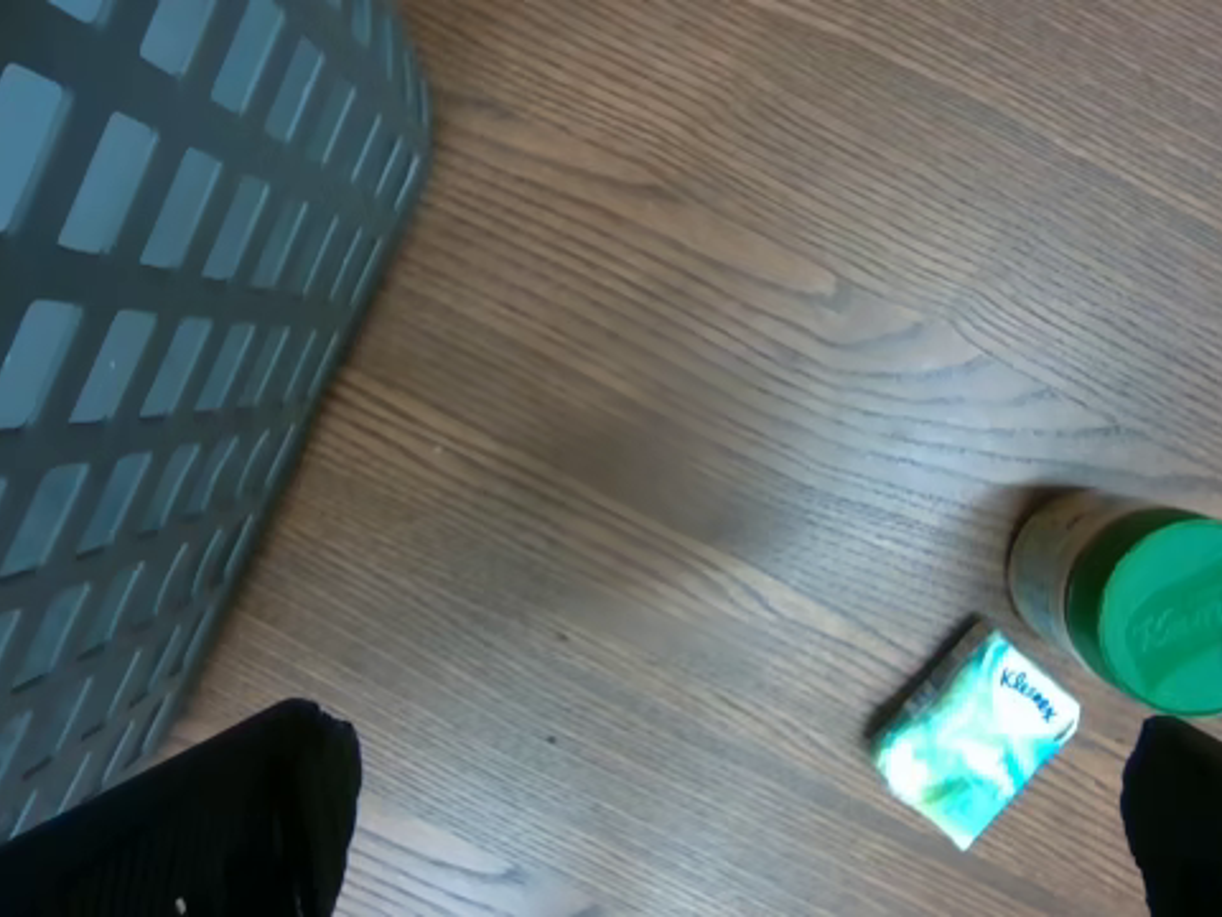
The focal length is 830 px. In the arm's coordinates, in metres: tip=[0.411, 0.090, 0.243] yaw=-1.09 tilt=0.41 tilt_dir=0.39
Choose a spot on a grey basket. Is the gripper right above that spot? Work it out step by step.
Grey basket: at (120, 332)
Going straight down, the gripper lands at: (705, 512)
Offset right in the picture ≈ -0.124 m
Offset up in the picture ≈ 0.056 m
Picture right, in the arm's axes = (cos(yaw), sin(yaw)) = (cos(-1.09), sin(-1.09)) = (0.462, -0.887)
Picture up, in the arm's axes = (-sin(yaw), cos(yaw)) = (0.887, 0.462)
Move = offset right * picture right + offset up * picture up = -0.124 * (0.462, -0.887) + 0.056 * (0.887, 0.462) = (-0.008, 0.136) m
Target = tip + move = (0.411, 0.090) + (-0.008, 0.136) = (0.403, 0.226) m
Length of the move = sqrt((-0.008)^2 + 0.136^2) = 0.136 m
Lined up (within 0.02 m)? 0.136 >= 0.02, so no
